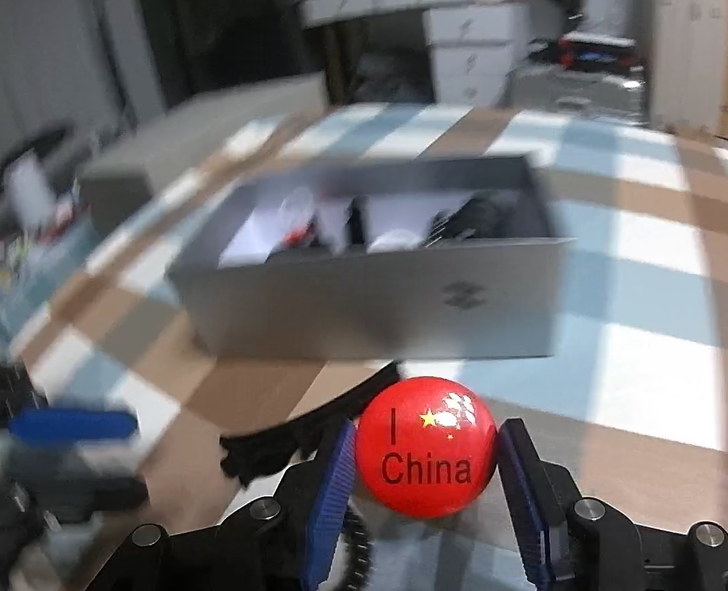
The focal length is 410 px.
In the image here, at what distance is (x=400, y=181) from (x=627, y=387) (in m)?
0.167

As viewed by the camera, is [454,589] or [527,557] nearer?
[527,557]

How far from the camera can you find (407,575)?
4.76 inches

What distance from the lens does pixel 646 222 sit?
0.244 m

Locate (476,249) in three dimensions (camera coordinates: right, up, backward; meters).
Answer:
(0.042, 0.017, -0.149)

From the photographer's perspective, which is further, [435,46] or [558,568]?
[435,46]

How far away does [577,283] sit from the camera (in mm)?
213

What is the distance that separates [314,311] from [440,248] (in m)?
0.065

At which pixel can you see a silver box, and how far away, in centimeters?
[378, 312], 17.9 centimeters

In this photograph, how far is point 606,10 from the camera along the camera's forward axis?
4.318 ft

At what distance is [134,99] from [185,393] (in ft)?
10.787

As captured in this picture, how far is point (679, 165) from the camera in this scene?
1.006 ft

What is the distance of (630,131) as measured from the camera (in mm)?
383

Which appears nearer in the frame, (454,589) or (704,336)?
(454,589)

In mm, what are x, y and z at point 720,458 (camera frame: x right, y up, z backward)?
(145, -67, -114)

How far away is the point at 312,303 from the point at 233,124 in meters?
0.471

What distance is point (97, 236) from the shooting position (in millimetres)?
809

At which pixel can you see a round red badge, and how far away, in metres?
(426,448), 0.111 metres

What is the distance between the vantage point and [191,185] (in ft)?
1.560
